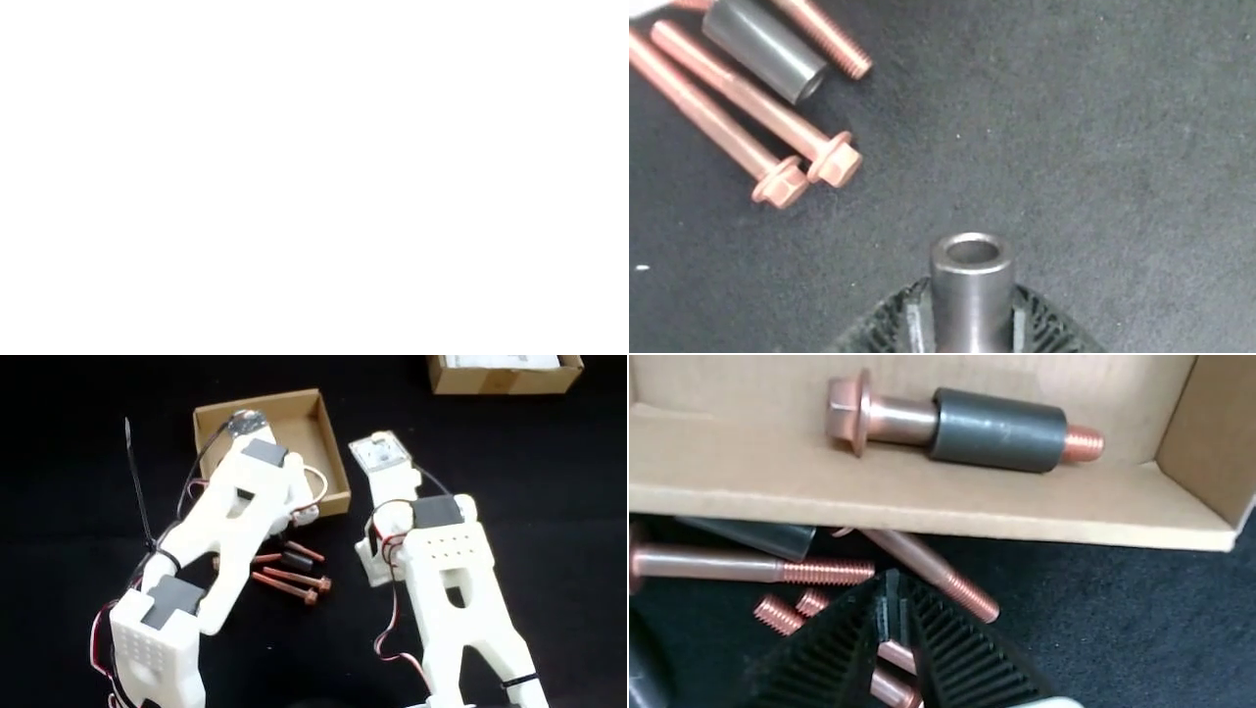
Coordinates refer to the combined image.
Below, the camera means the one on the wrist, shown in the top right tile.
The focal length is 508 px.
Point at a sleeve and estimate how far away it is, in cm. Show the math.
Position in the image: (972, 291)
Edges: (934, 318), (1010, 314)
Apparent size = √((1010 − 934)² + (318 − 314)²) = 76 px
Real size ≈ 1.8 cm
Distance = focal length × real size ÷ apparent size = 508 × 1.8 ÷ 76 = 12.0 cm
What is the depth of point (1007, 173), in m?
0.189
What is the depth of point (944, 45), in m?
0.178
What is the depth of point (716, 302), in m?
0.201
